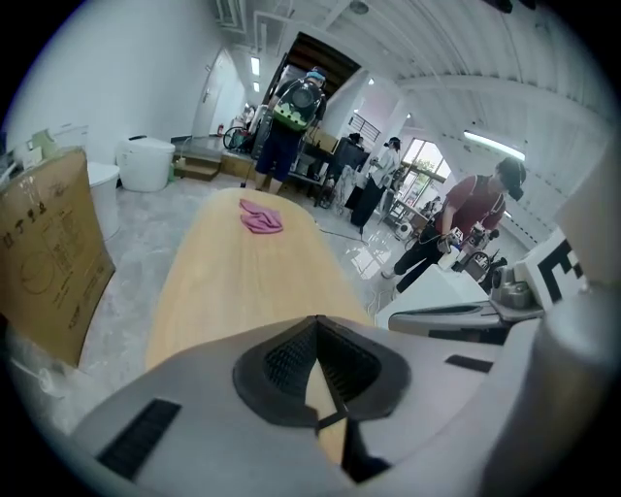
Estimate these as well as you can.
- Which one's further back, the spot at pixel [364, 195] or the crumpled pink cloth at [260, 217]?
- Probably the spot at pixel [364, 195].
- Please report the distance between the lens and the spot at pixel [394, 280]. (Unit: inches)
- The depth is 60.7 inches.
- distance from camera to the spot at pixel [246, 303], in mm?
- I'd say 277 millimeters.
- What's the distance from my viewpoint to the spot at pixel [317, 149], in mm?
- Maybe 1754 millimeters.
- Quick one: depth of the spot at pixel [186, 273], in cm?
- It's 25.6 centimeters away.
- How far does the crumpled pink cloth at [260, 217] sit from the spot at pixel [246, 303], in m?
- Close to 0.329 meters.
